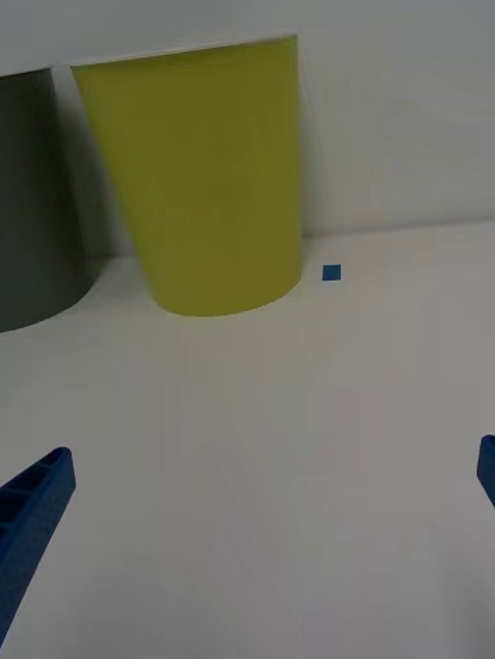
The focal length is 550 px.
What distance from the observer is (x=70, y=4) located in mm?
544

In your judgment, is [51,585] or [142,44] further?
[142,44]

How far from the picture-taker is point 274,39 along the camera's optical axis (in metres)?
0.41

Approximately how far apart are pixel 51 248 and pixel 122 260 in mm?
143

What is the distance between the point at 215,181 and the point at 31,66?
0.950 feet

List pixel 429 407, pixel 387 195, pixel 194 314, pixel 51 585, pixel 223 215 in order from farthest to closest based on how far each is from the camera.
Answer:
pixel 387 195, pixel 194 314, pixel 223 215, pixel 429 407, pixel 51 585

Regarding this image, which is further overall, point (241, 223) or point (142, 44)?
point (142, 44)

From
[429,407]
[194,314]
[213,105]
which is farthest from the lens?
[194,314]

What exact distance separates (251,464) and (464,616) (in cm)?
14.2

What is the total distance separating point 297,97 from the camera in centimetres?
47.4

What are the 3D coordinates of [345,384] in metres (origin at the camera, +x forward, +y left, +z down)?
(0.392, -0.070, 0.039)

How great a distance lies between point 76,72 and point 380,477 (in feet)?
1.24

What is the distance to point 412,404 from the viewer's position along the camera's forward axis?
362mm

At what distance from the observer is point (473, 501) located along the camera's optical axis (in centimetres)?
28.7

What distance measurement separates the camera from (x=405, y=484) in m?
0.30

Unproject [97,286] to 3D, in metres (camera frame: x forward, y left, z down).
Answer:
(0.622, 0.167, -0.049)

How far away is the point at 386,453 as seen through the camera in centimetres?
32.8

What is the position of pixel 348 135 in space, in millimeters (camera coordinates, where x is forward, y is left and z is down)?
(593, -112, -216)

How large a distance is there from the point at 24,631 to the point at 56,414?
173mm

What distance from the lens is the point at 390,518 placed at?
0.939ft

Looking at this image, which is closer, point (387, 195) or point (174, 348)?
point (174, 348)

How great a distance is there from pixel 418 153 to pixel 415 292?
0.20 m

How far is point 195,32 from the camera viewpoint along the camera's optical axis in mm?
550
